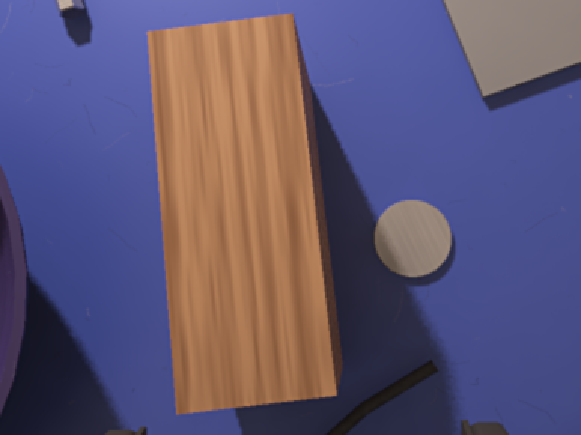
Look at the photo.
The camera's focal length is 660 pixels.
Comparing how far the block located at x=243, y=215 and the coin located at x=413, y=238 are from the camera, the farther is the coin.
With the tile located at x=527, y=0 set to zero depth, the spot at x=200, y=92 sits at -4.9 centimeters.
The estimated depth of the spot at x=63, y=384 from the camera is 22.5 centimeters.
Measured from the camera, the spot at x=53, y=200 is 23.2 centimeters away.
